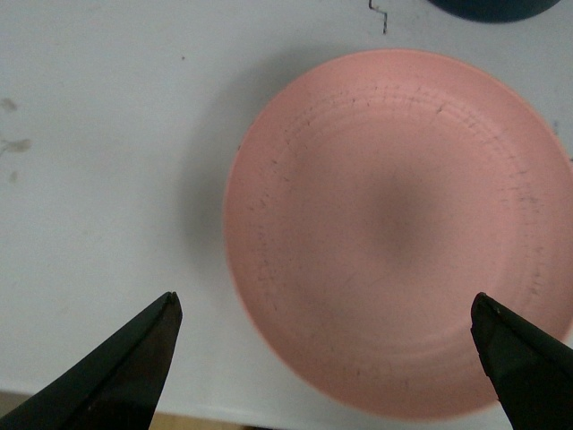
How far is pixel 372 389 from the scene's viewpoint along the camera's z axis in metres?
0.196

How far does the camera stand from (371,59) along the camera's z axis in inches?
8.99

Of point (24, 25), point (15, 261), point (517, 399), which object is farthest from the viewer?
point (24, 25)

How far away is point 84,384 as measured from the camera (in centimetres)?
6.6

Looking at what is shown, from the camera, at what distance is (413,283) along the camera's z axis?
0.221m

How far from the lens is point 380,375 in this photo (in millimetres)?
203

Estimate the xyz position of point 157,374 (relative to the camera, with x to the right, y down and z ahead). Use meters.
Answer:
(-0.032, 0.038, 0.087)

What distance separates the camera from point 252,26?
25.6 centimetres

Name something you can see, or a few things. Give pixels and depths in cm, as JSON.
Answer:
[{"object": "pink plate", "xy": [404, 224], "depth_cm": 22.9}]

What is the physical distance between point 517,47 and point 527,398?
0.282 m

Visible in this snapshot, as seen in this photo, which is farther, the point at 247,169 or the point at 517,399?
the point at 247,169

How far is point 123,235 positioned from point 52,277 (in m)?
0.046

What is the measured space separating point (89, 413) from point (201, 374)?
0.491ft

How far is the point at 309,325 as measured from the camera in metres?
0.208

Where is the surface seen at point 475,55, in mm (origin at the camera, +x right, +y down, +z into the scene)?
(142, -123, 264)

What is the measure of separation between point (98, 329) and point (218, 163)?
121mm

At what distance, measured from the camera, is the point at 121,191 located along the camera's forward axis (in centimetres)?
22.3

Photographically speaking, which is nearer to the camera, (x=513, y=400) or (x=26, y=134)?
(x=513, y=400)
